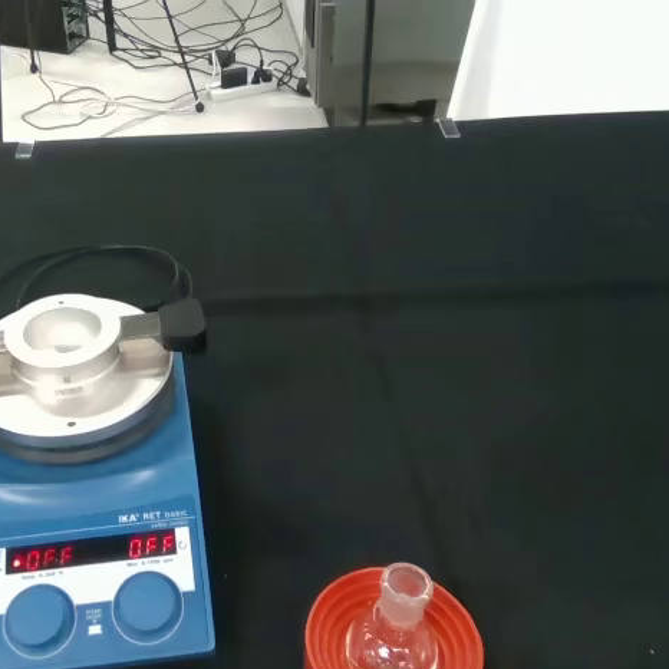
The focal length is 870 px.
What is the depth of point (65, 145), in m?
1.024
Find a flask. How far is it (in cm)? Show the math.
Location: (396, 639)
Edges: (351, 625), (428, 625)
Span in the image = 428 - 351 = 77 px
True span ≈ 4.2 cm
Distance = focal length · true span / span in the image = 870 · 4.2 / 77 = 47.5 cm
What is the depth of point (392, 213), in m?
0.902
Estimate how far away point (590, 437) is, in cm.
65.7
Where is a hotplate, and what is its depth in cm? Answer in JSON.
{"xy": [76, 503], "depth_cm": 54.8}
